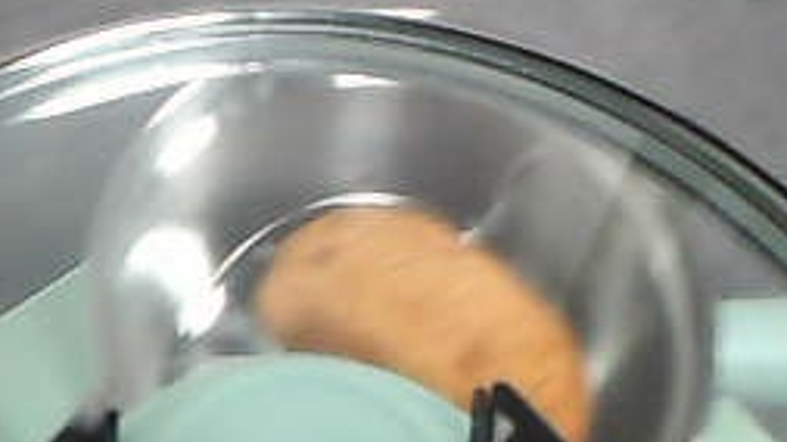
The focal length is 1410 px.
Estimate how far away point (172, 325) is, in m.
0.175
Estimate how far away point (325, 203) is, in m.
0.181
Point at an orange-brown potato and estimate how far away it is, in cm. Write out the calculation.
Location: (427, 322)
Edge pixels: (274, 251), (586, 359)
Size in pixels = sqrt((586 - 274)**2 + (359 - 251)**2) = 330 px
Actual size ~ 4.1 cm
Distance from the camera = focal length * actual size / size in pixels = 1410 * 4.1 / 330 = 17.5 cm
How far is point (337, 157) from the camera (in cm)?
17.9
